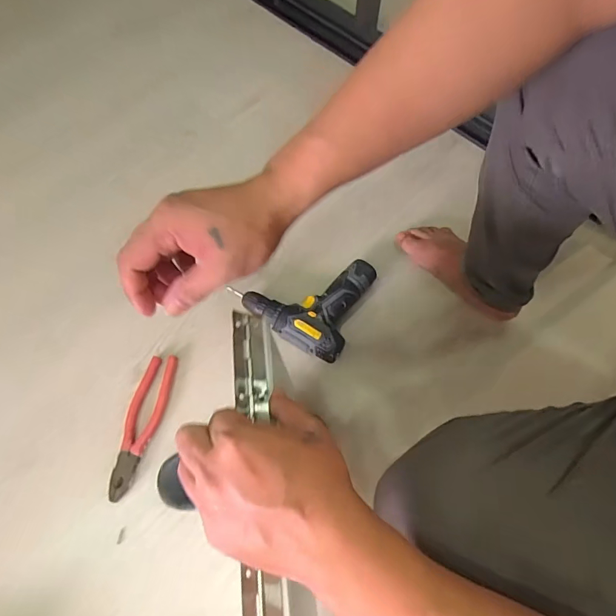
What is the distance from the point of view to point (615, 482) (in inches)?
10.86

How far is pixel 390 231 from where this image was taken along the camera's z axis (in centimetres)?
85.3

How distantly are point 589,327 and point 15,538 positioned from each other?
974 mm

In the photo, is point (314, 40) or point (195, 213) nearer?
point (195, 213)

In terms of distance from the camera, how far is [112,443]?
665 mm

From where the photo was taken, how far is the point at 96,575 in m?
0.583

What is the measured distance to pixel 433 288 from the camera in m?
0.769

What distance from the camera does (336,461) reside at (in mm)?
276

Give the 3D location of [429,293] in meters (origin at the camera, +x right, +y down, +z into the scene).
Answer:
(0.224, -0.026, 0.764)

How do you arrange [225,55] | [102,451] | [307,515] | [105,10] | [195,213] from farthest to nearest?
[105,10] > [225,55] > [102,451] > [195,213] > [307,515]

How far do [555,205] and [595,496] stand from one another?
29.8cm

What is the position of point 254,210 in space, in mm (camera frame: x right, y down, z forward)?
(-38, -70, 299)

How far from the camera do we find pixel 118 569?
1.928ft

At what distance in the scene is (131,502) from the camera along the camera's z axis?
62.0cm

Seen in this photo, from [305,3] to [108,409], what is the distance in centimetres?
109.6

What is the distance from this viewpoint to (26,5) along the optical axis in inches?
55.63

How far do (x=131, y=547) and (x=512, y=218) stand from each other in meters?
0.674

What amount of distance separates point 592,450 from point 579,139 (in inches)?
9.65

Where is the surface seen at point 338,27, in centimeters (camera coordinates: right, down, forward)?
(7.3, -68.4, 101.3)

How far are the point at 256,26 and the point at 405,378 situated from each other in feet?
3.112

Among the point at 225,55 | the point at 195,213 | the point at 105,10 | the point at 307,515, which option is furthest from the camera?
the point at 105,10

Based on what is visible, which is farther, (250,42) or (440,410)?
(250,42)

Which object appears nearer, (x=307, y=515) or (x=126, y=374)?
(x=307, y=515)
